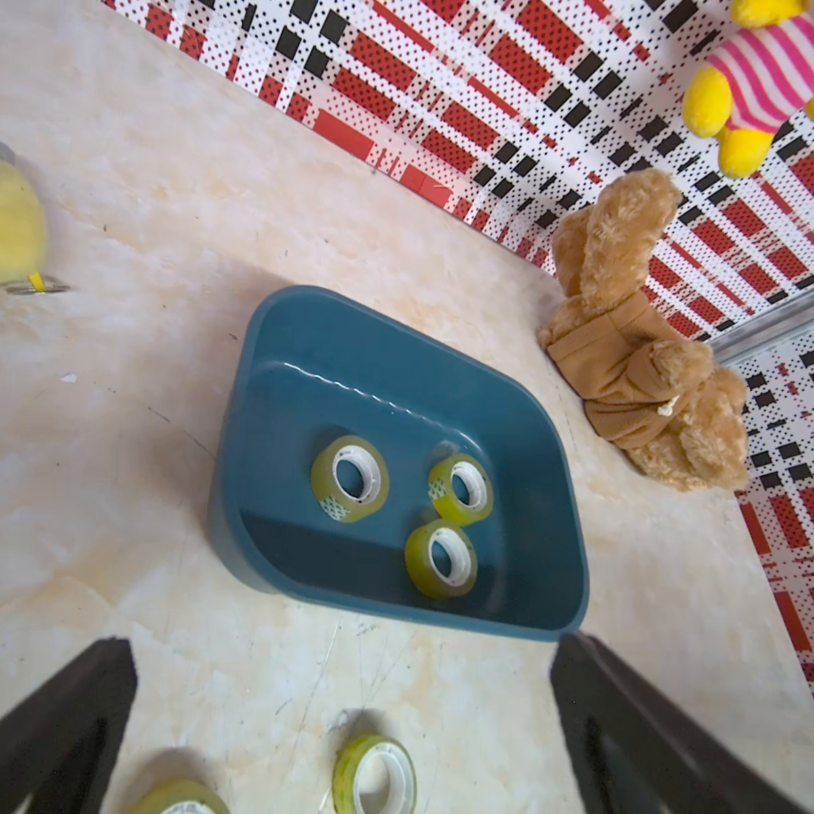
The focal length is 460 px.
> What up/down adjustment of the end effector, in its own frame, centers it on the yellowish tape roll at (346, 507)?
The up/down offset of the yellowish tape roll at (346, 507) from the tool axis, in the end effector's frame, is 0.088 m down.
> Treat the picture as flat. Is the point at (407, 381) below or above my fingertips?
In the picture, the point at (407, 381) is above the fingertips.
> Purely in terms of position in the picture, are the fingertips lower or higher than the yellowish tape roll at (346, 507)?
The fingertips are lower in the picture.
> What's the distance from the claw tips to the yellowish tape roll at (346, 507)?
The yellowish tape roll at (346, 507) is 0.178 m away.
